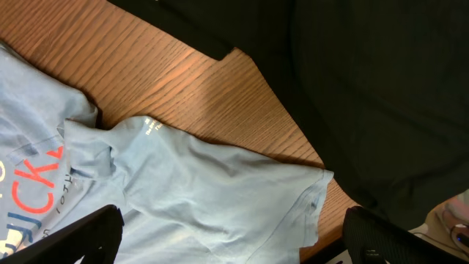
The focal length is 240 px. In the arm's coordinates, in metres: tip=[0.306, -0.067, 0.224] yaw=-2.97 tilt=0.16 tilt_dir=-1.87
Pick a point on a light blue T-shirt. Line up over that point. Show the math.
Light blue T-shirt: pixel (220, 205)
Spot straight below the gripper: (220, 108)
Offset right in the picture: about -0.002 m
Offset up in the picture: about -0.146 m
Picture right, in the arm's axes = (cos(yaw), sin(yaw)) = (cos(-2.97), sin(-2.97)) = (-0.985, -0.171)
Picture up, in the arm's axes = (-sin(yaw), cos(yaw)) = (0.171, -0.985)
Move = offset right * picture right + offset up * picture up = -0.002 * (-0.985, -0.171) + (-0.146) * (0.171, -0.985) = (-0.023, 0.144) m
New position = tip + move = (0.306, -0.067) + (-0.023, 0.144) = (0.283, 0.077) m
Length of the move = sqrt((-0.023)^2 + 0.144^2) = 0.146 m
Lined up before the move (within 0.02 m)? 0.146 >= 0.02, so no
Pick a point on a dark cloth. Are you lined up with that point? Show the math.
Dark cloth: pixel (362, 59)
Spot straight below the gripper: (220, 108)
Offset right in the picture: about 0.181 m
Offset up in the picture: about 0.063 m
Picture right, in the arm's axes = (cos(yaw), sin(yaw)) = (cos(-2.97), sin(-2.97)) = (-0.985, -0.171)
Picture up, in the arm's axes = (-sin(yaw), cos(yaw)) = (0.171, -0.985)
Move = offset right * picture right + offset up * picture up = 0.181 * (-0.985, -0.171) + 0.063 * (0.171, -0.985) = (-0.168, -0.093) m
New position = tip + move = (0.306, -0.067) + (-0.168, -0.093) = (0.138, -0.160) m
Length of the move = sqrt((-0.168)^2 + (-0.093)^2) = 0.192 m
Lined up (within 0.02 m)? 0.192 >= 0.02, so no
